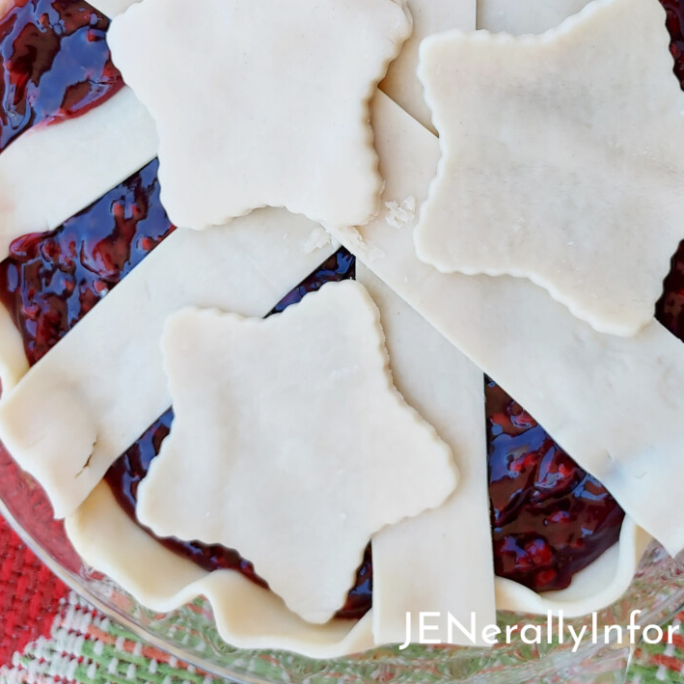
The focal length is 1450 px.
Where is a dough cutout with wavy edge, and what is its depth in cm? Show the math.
Pixel: (291, 442)
Edge pixels: (247, 317), (342, 605)
Size in pixels = √((342 − 247)² + (605 − 317)²) = 303 px
Actual size ≈ 7.7 cm
Distance from the camera = focal length × actual size ÷ size in pixels = 1450 × 7.7 ÷ 303 = 36.8 cm
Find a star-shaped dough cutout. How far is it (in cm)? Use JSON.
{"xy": [578, 159], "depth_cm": 35.8}
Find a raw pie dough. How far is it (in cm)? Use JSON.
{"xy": [587, 366], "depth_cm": 36.2}
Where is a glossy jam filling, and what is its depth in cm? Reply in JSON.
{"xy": [135, 219], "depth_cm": 38.1}
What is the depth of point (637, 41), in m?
0.36
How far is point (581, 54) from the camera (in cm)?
36.0
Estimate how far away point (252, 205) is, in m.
0.36
